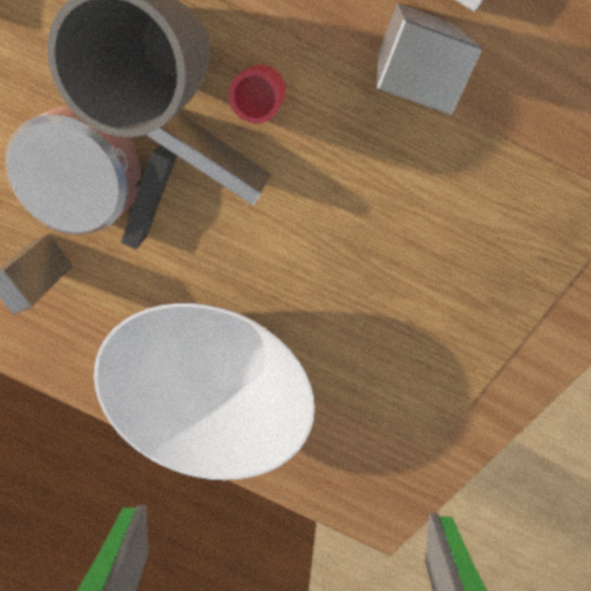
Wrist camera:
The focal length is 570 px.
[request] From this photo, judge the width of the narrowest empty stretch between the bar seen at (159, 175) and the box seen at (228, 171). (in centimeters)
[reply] 1.4
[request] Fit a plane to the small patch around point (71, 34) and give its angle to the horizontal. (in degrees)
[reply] 89
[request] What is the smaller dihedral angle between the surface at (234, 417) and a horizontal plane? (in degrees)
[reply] 50
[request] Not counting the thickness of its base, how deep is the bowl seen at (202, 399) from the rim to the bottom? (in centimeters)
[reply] 5.6
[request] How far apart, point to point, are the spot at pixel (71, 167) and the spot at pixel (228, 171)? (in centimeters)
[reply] 10.7
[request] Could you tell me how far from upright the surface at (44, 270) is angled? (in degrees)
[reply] 0
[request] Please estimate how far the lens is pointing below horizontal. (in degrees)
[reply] 58
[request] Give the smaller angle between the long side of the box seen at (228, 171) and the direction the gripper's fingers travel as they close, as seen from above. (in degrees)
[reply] 32
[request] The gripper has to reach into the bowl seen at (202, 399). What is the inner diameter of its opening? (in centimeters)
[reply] 16.0
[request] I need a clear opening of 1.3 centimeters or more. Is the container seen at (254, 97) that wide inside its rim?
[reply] yes
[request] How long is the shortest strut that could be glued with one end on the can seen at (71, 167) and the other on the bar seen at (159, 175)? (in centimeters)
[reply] 0.4
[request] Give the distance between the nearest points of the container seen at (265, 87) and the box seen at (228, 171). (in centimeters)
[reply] 2.9
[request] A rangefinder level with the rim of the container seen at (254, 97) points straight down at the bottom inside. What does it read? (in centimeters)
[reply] 2.2
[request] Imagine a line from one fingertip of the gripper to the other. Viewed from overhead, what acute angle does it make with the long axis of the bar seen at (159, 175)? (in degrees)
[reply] 66
